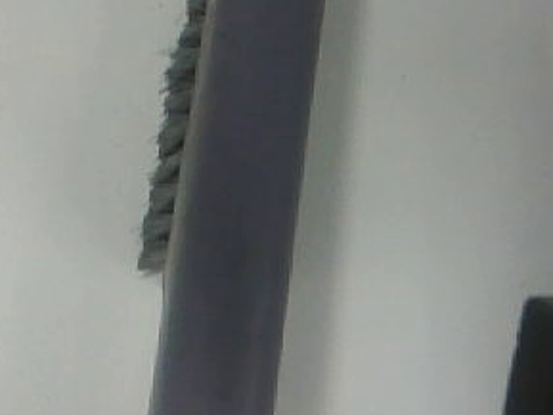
i need the depth for the brush handle near column 228, row 266
(1) 9.2 cm (2) 40.1 cm (3) 24.6 cm (4) 15.0 cm
Answer: 3
depth from camera for the point at column 483, row 194
(1) 116.7 cm (2) 35.7 cm (3) 64.6 cm
Answer: 2
Who's farther from the camera here, the point at column 35, row 261 or the point at column 234, row 159?
(1) the point at column 35, row 261 (2) the point at column 234, row 159
Answer: 1
camera to the point at column 287, row 349 distance pls
(1) 71.2 cm (2) 34.8 cm (3) 49.8 cm
Answer: 2
What's the depth of the point at column 268, row 389 in this frame?
(1) 16.7 cm (2) 24.3 cm
Answer: 2
Please give distance of the point at column 287, row 349 from the brush handle near column 228, row 266.
(1) 5.1 cm (2) 23.3 cm (3) 10.9 cm (4) 49.6 cm
Answer: 3
Please tell me the depth of the point at column 90, row 129 as seen from the camera.
(1) 138.6 cm (2) 68.6 cm (3) 34.0 cm
Answer: 3
What depth would a depth sensor at the camera report for the point at column 525, row 211?
(1) 188.1 cm (2) 35.9 cm (3) 62.4 cm (4) 108.3 cm
Answer: 2
